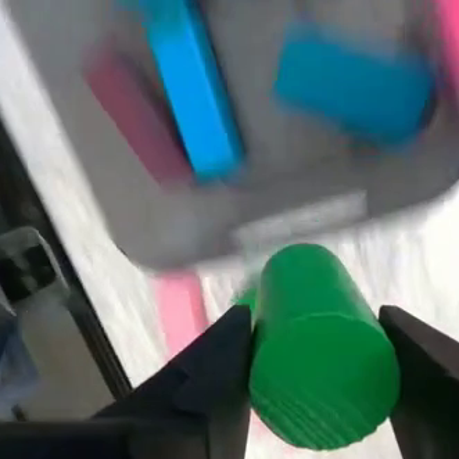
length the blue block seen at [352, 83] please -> 0.058 m.
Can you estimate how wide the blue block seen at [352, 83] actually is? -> 0.030 m.
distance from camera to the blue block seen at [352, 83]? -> 0.173 m.
